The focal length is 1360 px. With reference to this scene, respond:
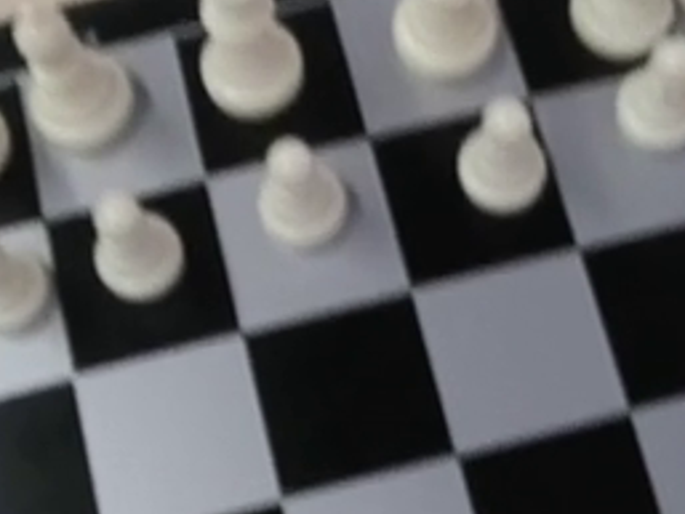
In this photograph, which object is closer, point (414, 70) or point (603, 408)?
point (603, 408)

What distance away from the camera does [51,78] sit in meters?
0.242

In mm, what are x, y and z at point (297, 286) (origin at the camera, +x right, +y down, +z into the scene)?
(-8, 5, 246)

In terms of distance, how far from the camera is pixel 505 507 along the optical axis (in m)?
0.229

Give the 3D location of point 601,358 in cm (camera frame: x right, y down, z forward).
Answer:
(4.6, 1.8, 23.8)

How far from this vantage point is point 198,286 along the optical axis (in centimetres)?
24.8

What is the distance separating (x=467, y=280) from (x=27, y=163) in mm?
87

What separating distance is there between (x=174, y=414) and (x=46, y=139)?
61 millimetres

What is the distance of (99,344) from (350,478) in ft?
0.171

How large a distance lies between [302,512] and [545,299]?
0.058m

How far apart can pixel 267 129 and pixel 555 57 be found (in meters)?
0.057

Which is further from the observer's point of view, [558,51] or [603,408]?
[558,51]

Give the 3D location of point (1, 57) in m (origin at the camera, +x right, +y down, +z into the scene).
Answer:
(-0.068, -0.040, 0.269)

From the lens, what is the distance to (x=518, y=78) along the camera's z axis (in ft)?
0.851

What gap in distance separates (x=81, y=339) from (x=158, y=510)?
0.035m

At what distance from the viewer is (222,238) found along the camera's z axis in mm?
251

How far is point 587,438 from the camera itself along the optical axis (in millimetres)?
233

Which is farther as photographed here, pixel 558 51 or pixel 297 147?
pixel 558 51

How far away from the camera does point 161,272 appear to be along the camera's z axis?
0.802 ft

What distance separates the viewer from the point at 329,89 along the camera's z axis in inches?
10.27

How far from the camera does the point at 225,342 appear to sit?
24.4cm
